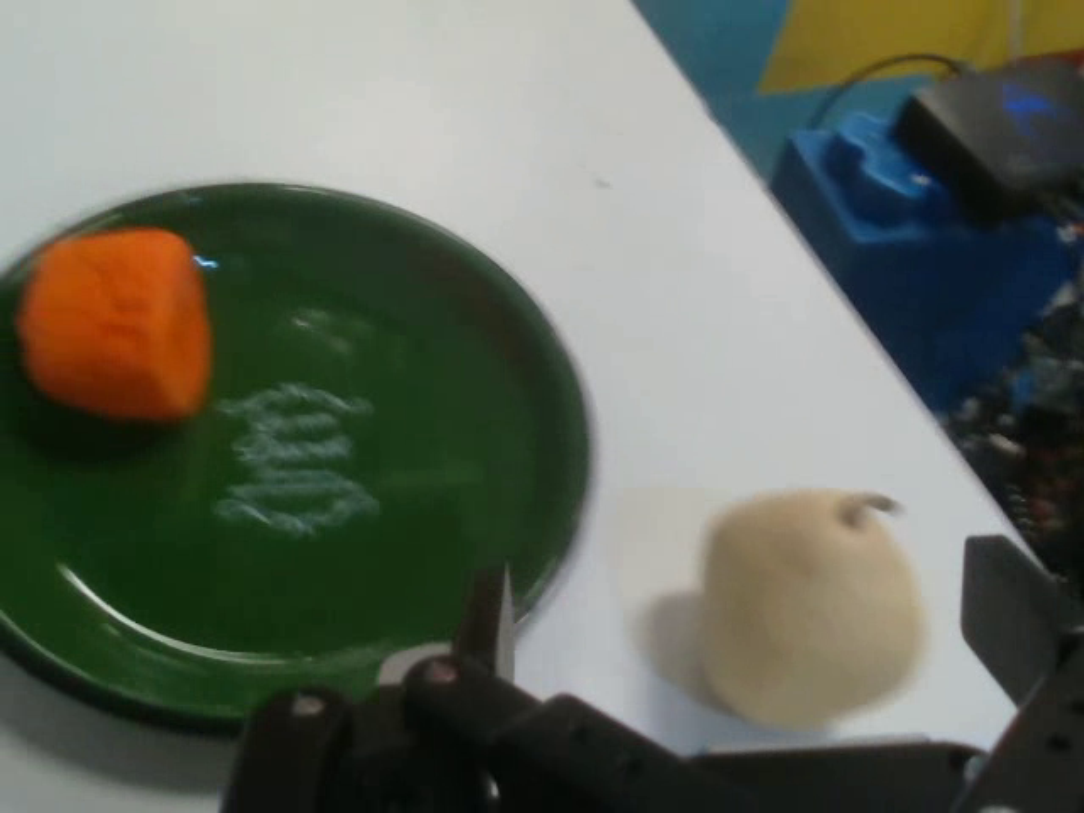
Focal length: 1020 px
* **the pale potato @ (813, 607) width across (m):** 0.070
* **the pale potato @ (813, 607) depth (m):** 0.303
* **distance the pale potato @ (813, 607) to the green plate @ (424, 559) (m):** 0.135
